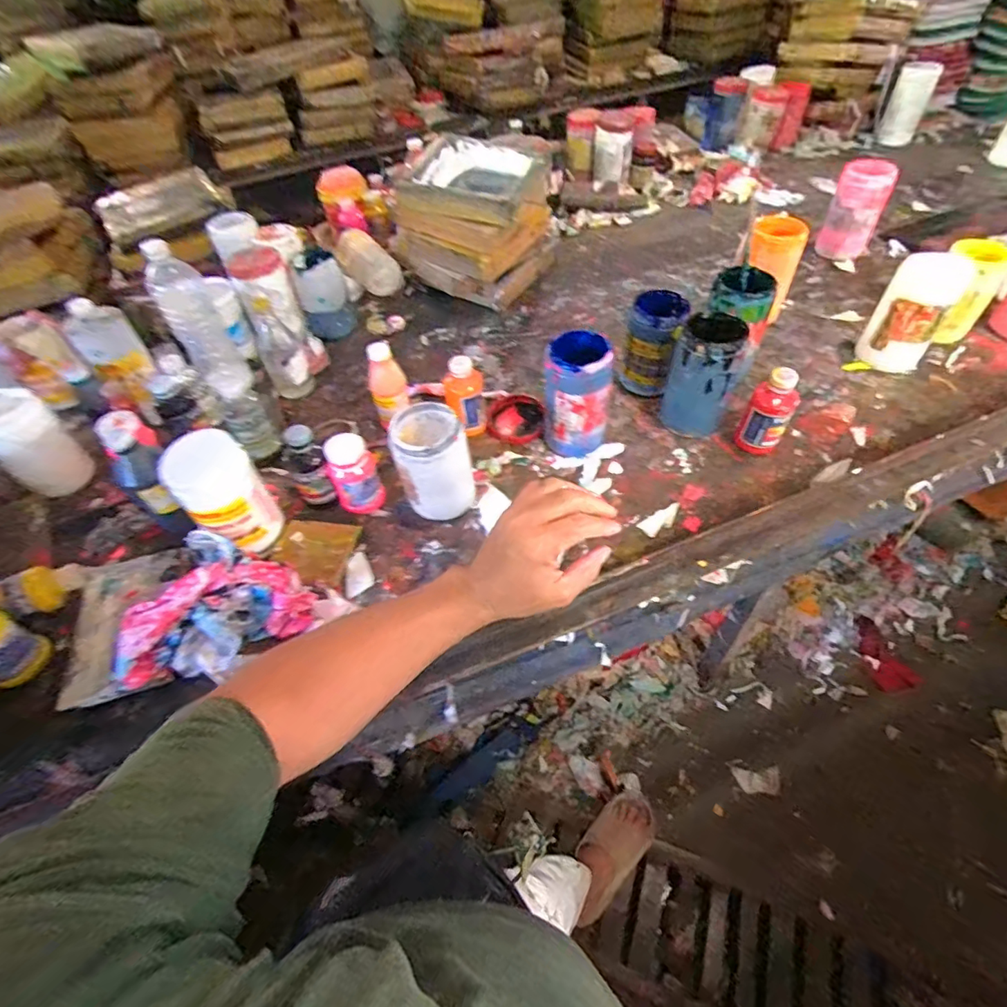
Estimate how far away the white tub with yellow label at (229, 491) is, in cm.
66.9
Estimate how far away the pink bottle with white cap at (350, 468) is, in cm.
72.7
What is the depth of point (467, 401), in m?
0.778
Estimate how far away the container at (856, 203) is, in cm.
108.9
